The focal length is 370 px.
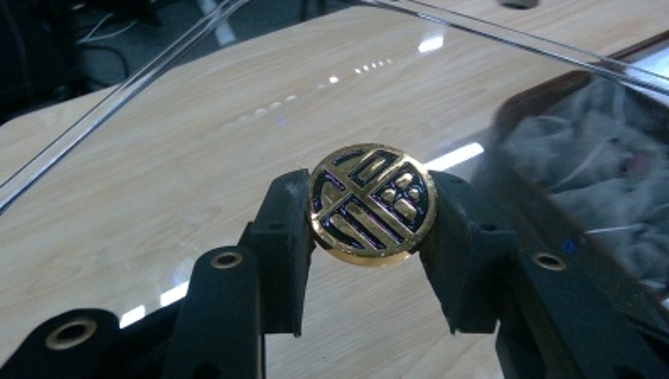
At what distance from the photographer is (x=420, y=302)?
0.720ft

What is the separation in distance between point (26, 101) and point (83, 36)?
2.212 ft

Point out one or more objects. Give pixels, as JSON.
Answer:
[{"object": "round gold knob", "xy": [374, 204]}]

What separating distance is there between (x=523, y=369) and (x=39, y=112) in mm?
438

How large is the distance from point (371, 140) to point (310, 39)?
0.162 metres

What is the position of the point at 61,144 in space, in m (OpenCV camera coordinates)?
(-0.241, -0.040, 0.319)

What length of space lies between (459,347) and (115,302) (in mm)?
211

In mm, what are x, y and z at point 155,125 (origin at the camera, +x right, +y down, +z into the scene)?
(-160, -57, 326)

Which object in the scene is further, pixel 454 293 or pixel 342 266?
pixel 342 266

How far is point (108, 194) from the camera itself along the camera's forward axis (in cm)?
28.2

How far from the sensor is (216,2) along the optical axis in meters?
1.630

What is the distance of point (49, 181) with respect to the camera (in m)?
0.294

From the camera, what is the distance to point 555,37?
0.369 metres

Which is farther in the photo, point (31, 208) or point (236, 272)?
point (31, 208)

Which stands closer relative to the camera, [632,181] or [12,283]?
[632,181]

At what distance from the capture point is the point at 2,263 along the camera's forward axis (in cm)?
25.1

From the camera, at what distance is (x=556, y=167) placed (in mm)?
206

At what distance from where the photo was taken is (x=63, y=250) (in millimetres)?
255
